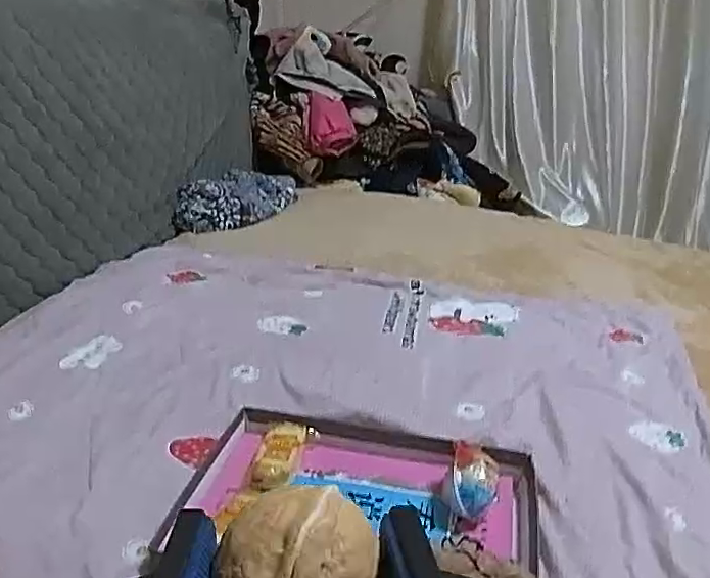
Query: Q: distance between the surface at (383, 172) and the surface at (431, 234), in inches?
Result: approx 24.5 in
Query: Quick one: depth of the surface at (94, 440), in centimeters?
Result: Roughly 60.5 cm.
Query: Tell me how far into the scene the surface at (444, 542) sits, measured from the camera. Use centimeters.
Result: About 45.7 cm from the camera.
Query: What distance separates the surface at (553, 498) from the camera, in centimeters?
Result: About 57.0 cm from the camera.
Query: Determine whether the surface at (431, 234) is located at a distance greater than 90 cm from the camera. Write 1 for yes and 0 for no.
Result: 1
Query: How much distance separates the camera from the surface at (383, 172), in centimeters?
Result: Around 205.3 cm.
